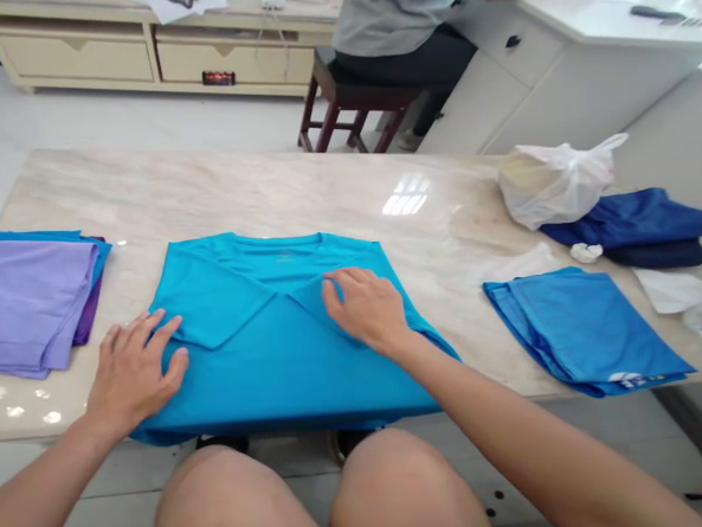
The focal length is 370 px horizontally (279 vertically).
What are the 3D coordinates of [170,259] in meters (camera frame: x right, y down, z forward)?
(-0.287, -0.008, 0.546)

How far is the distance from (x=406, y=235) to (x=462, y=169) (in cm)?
34.8

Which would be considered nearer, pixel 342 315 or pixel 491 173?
pixel 342 315

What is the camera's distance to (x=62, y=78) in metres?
1.507

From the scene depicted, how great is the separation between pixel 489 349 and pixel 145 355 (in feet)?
1.567

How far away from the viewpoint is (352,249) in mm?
652

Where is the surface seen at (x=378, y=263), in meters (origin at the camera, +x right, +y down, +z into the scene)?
(0.041, 0.001, 0.645)

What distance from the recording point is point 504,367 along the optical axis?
1.846ft

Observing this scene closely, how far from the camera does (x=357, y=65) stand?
1246 mm

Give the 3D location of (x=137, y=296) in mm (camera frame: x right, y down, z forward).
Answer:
(-311, 64, 487)

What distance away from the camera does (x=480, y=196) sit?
0.872 metres

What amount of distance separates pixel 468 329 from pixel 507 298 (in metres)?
0.100

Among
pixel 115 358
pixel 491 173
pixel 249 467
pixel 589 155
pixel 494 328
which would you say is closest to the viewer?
pixel 249 467

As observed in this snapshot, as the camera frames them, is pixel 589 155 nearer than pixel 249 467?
No

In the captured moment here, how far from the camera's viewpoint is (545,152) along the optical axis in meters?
0.732

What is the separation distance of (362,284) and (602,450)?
0.940ft

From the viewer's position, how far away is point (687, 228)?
0.812m

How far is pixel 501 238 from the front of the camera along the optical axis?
0.785m

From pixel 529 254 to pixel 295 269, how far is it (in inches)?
17.63

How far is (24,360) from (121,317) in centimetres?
12.9

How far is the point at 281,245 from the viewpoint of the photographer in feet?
2.027

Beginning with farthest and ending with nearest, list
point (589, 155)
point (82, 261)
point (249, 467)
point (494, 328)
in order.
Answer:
point (589, 155) > point (494, 328) > point (82, 261) > point (249, 467)

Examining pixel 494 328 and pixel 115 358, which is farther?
pixel 494 328
